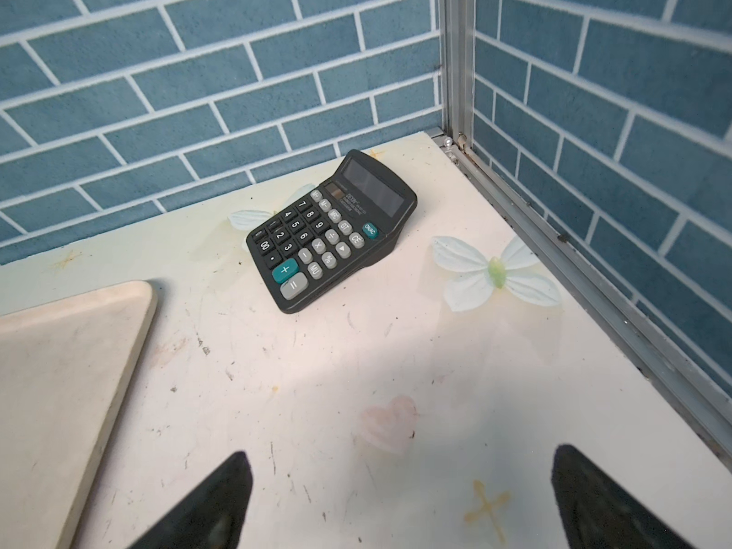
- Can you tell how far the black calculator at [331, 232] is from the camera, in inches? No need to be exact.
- Approximately 11 inches.
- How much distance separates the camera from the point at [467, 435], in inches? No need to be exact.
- Approximately 7 inches.
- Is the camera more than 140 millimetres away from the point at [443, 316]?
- Yep.
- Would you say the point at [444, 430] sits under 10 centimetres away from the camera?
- Nope.
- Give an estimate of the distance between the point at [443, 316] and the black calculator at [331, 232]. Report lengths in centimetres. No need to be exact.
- Approximately 12 centimetres.
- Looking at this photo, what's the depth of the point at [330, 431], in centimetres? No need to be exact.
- Approximately 19 centimetres.
